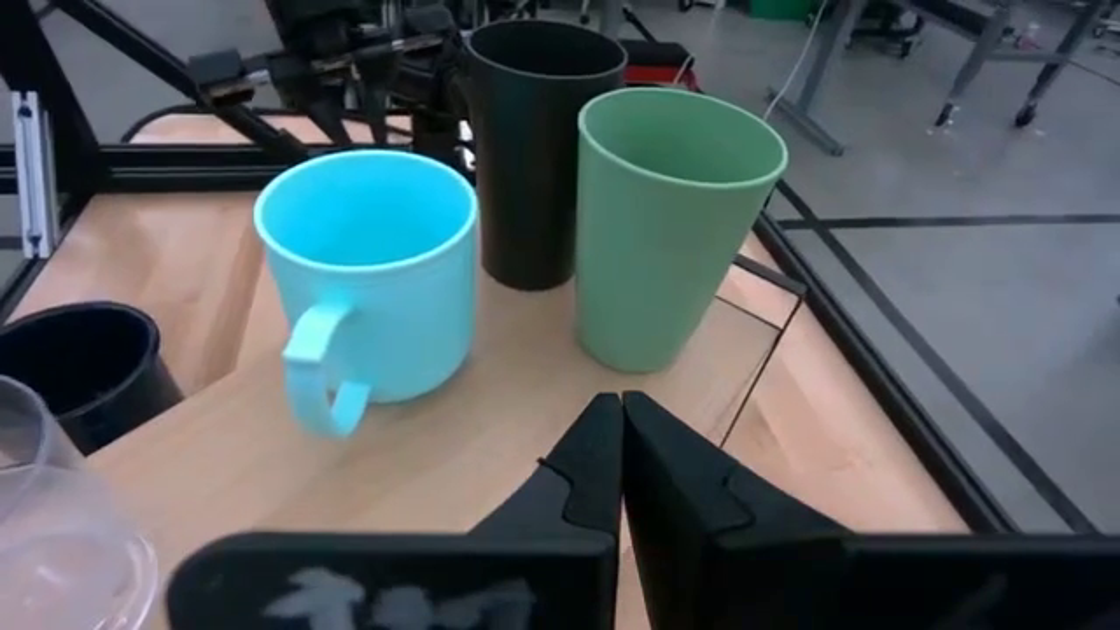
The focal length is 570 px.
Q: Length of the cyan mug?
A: 11.3 cm.
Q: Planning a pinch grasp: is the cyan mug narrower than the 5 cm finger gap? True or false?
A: False.
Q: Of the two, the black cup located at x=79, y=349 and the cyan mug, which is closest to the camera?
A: The cyan mug.
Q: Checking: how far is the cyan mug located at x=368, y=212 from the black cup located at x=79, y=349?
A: 26.3 cm.
